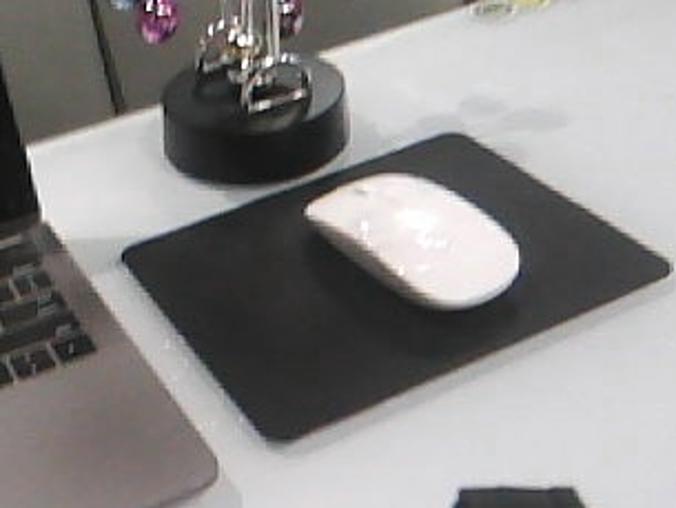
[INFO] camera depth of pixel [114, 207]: 57.8 centimeters
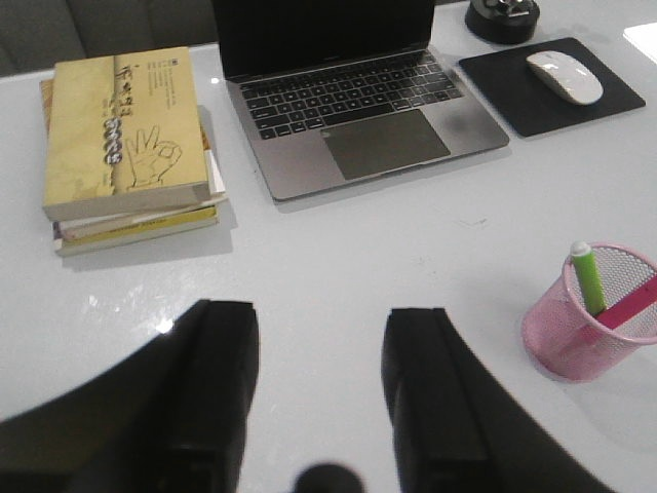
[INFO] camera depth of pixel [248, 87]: 64.3 centimeters
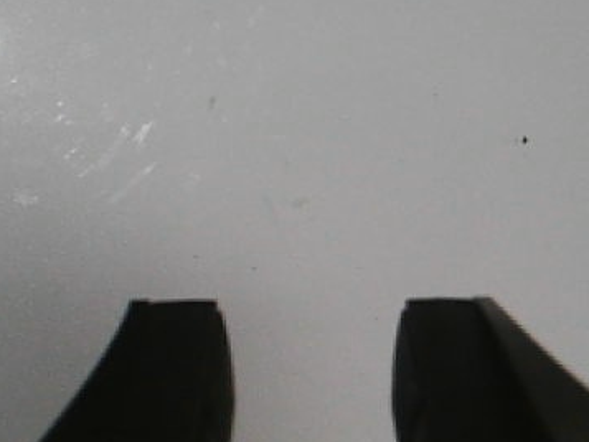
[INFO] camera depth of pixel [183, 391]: 9.1 centimeters
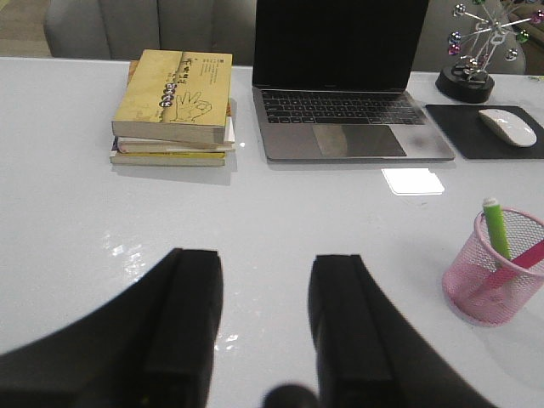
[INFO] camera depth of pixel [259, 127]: 66.0 centimeters
